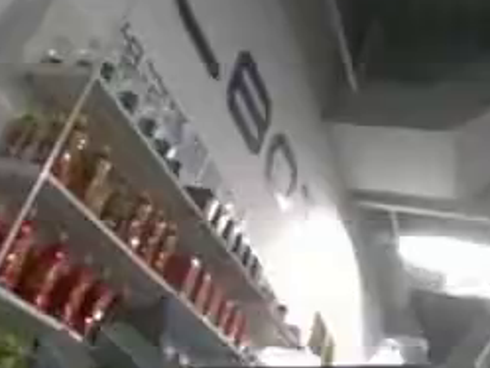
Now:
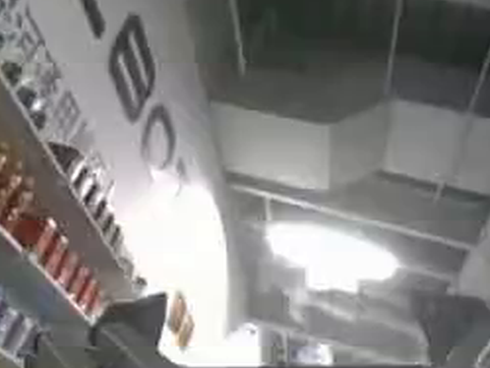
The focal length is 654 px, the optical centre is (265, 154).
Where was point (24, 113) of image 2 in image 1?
[163, 164]
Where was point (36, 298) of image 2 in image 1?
[189, 334]
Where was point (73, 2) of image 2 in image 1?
[190, 50]
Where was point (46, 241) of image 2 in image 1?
[192, 279]
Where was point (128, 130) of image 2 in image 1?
[253, 163]
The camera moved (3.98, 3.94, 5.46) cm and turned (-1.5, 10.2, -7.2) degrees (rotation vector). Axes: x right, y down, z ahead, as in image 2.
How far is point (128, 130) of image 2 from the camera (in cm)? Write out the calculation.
In image 1: (253, 163)
Lens distortion: small
Without the rotation = (253, 163) rotated by (1.5, -10.2, 7.2) degrees = (135, 137)
Shift in x = 135 − 128 = 7 px, too small to triangulate
Depth ≈ 418.6 cm
